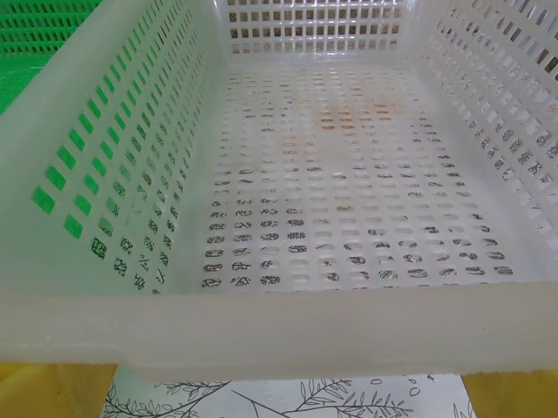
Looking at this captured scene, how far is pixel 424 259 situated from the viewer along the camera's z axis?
19.0 cm

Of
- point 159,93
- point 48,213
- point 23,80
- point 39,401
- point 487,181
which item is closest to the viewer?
point 39,401

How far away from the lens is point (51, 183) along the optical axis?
0.367 ft

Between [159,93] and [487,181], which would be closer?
[159,93]

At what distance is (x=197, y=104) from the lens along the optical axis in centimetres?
25.8

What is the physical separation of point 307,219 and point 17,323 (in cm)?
15.8

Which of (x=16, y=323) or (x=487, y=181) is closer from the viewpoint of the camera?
(x=16, y=323)

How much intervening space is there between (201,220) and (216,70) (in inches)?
6.66

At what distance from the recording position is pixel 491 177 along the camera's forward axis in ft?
0.725

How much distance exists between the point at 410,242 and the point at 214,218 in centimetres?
11.8

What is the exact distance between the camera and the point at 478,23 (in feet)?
0.827

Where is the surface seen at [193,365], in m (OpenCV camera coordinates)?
(-0.017, 0.029, 0.063)

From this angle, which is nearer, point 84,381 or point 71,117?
point 84,381

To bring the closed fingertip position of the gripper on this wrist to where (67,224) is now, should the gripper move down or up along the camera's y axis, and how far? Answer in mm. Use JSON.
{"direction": "up", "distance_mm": 30}

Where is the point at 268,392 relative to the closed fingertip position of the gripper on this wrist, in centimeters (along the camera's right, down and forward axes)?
(-0.7, 4.7, 5.9)

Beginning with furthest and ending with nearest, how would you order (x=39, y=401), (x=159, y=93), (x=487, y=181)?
1. (x=487, y=181)
2. (x=159, y=93)
3. (x=39, y=401)

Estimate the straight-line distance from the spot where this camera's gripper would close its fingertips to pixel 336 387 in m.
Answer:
0.078

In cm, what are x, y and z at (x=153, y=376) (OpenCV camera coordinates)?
(-2.5, 3.3, 6.6)

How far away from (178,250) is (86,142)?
0.077m

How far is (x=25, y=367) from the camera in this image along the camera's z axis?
0.068m

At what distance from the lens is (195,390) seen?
153mm

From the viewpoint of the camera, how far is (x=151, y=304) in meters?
0.070

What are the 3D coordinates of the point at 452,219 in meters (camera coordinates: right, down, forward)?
(0.106, 0.006, 0.209)

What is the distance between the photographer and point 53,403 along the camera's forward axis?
0.069m

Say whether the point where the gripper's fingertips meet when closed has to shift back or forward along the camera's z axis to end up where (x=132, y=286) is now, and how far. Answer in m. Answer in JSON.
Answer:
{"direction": "forward", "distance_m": 0.051}

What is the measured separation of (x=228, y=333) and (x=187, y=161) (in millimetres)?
173
